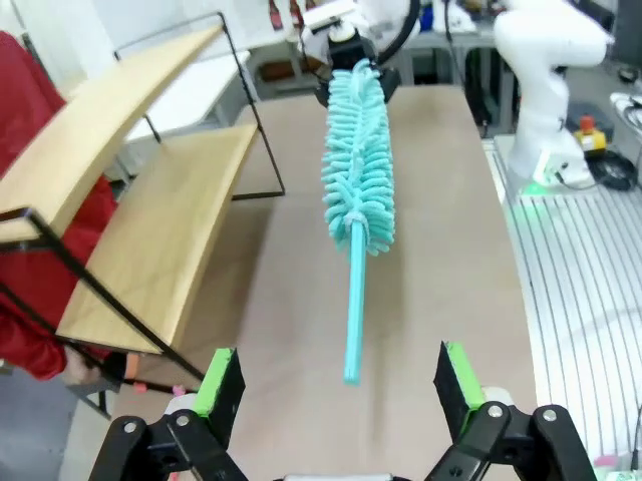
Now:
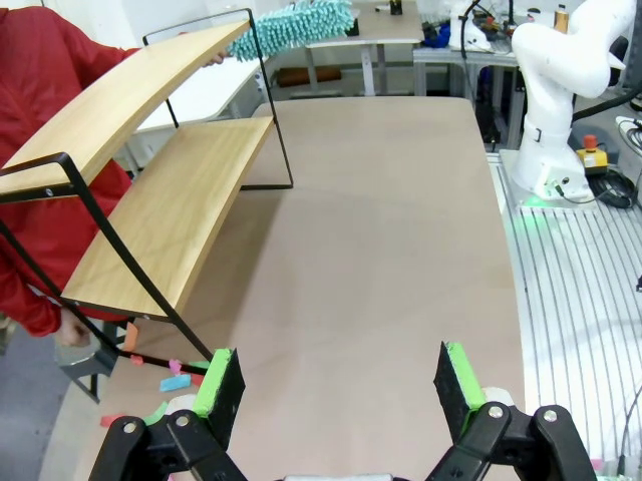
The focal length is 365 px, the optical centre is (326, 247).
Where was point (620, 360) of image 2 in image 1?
[629, 350]
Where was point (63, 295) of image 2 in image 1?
[58, 332]
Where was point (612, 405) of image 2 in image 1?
[623, 398]
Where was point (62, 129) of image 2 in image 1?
[34, 168]
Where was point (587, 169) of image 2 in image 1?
[586, 153]
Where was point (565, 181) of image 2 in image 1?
[564, 166]
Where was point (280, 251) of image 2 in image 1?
[276, 264]
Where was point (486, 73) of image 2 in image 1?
[472, 55]
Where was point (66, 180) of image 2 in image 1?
[37, 234]
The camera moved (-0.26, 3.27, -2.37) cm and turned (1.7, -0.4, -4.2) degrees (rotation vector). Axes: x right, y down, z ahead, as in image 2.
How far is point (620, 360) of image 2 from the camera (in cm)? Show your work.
In image 1: (629, 350)
Lens distortion: too large to triangulate
Estimated depth ≈ 49.5 cm
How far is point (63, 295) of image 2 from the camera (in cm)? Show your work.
In image 1: (58, 332)
Lens distortion: too large to triangulate
Estimated depth ≈ 38.8 cm
